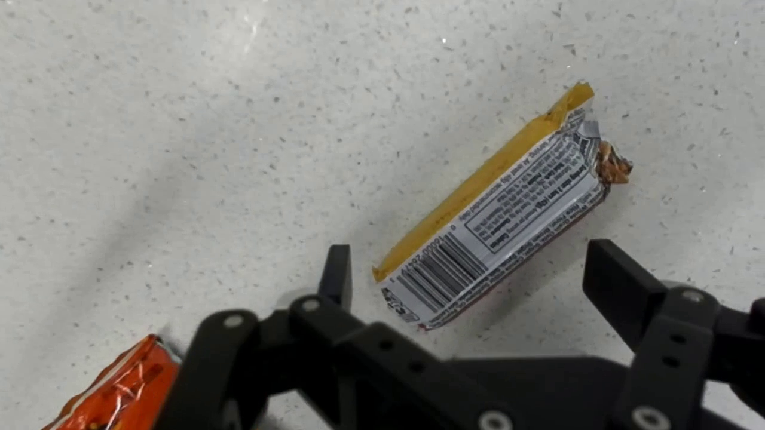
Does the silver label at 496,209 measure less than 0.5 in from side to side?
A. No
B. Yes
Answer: A
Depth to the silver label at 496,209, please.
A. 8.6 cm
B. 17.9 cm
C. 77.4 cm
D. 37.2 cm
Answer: B
